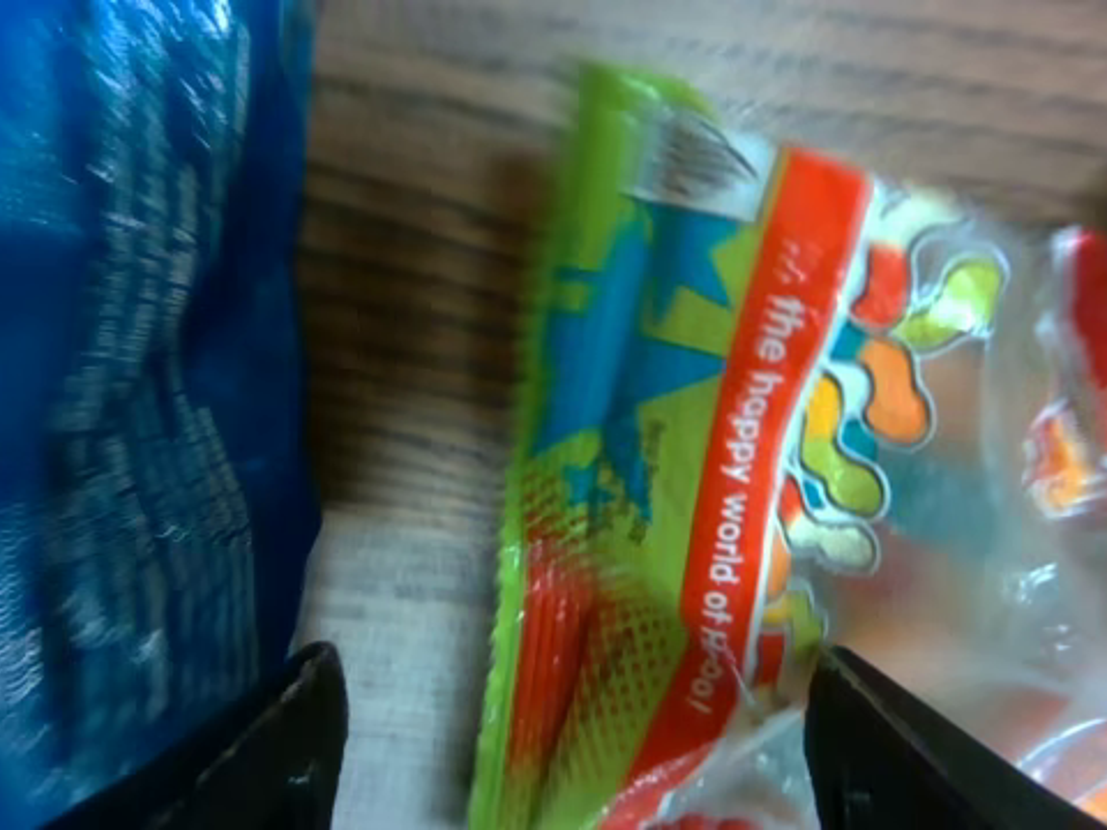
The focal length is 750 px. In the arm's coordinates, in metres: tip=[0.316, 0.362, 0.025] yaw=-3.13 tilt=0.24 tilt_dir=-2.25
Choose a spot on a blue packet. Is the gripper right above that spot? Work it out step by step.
Blue packet: at (74, 146)
Where the gripper would land: (553, 618)
Offset right in the image ≈ -0.052 m
Offset up in the image ≈ 0.066 m
Image right, in the arm's axes = (cos(yaw), sin(yaw)) = (cos(-3.13), sin(-3.13)) = (-1.000, -0.012)
Image up, in the arm's axes = (-sin(yaw), cos(yaw)) = (0.012, -1.000)
Move = offset right × image right + offset up × image up = -0.052 × (-1.000, -0.012) + 0.066 × (0.012, -1.000) = (0.053, -0.065) m
New position = tip + move = (0.316, 0.362) + (0.053, -0.065) = (0.369, 0.297) m
Distance to move = √(0.053² + (-0.065)²) = 0.084 m
Lined up (within 0.02 m)? 0.084 ≥ 0.02, so no
